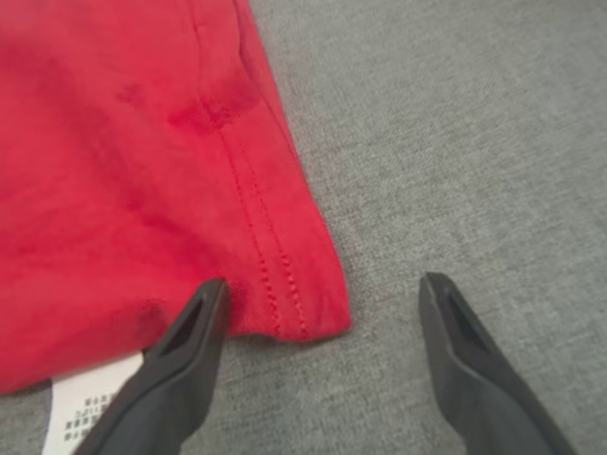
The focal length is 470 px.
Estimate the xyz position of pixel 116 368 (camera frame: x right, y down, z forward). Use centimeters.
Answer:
(-4.4, 3.4, 11.6)

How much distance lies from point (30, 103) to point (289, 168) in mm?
111

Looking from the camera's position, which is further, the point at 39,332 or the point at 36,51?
the point at 36,51

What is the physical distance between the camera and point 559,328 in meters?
0.10

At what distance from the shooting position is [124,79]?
160mm

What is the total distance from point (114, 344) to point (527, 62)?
13.1 centimetres

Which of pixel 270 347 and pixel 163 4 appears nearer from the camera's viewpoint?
pixel 270 347

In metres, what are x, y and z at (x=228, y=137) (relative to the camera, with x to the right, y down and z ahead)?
(-0.021, -0.026, 0.137)

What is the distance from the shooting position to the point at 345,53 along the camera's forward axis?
150 millimetres

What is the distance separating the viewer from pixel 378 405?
3.90 inches

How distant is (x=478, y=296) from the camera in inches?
4.06

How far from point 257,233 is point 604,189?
0.08 meters

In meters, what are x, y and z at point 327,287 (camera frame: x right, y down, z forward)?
(0.005, 0.014, 0.108)

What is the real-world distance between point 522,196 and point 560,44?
5.2 centimetres

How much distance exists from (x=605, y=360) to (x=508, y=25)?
0.322 ft

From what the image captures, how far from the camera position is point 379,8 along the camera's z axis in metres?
0.16

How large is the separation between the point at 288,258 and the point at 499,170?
0.183 feet

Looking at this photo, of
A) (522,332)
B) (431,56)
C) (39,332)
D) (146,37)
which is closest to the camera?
(522,332)

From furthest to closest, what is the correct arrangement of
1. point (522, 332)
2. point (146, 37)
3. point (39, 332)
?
point (146, 37) → point (39, 332) → point (522, 332)

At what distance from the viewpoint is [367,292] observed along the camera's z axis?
0.361ft

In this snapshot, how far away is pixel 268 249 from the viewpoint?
114mm

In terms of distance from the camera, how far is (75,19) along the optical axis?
0.615 ft
